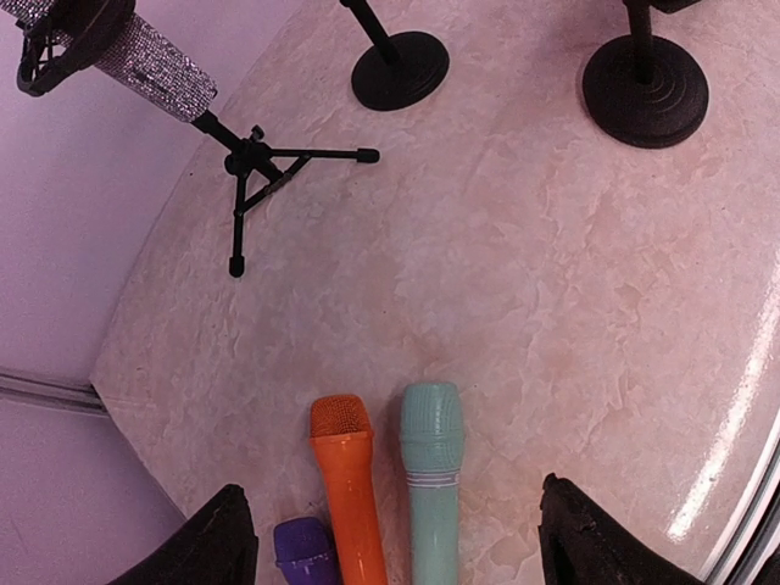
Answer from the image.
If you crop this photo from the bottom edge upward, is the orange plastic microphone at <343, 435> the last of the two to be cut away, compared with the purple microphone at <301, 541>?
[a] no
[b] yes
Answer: b
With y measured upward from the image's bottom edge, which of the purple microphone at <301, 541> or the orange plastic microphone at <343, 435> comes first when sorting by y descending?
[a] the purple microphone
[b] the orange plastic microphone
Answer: b
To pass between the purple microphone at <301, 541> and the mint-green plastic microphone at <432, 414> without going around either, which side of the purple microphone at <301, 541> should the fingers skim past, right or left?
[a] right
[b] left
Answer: a
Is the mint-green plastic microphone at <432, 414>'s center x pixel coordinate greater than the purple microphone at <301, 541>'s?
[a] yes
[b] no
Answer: a
